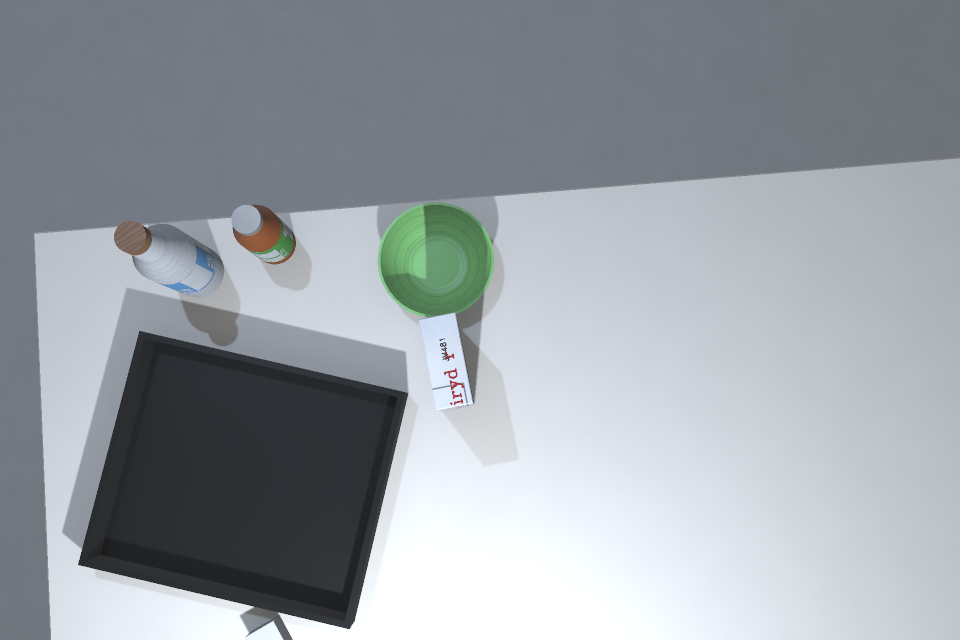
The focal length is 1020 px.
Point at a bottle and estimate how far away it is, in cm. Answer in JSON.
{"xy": [171, 258], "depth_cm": 102.1}
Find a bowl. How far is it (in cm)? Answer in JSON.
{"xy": [435, 259], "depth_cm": 118.1}
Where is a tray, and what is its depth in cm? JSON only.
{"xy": [244, 480], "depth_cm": 115.8}
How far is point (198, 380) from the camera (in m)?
1.17
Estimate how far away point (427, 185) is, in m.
2.11
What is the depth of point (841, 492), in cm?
115.8
